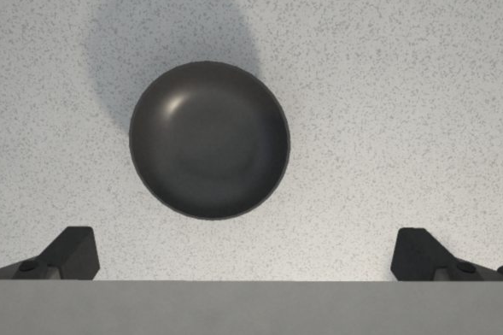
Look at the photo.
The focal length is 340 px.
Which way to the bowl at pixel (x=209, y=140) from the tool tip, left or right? Left
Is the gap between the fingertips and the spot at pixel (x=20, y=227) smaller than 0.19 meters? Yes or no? No
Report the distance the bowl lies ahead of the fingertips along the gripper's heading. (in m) 0.272 meters
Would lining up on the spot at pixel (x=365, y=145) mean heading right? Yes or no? Yes
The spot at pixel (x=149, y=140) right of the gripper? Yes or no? No
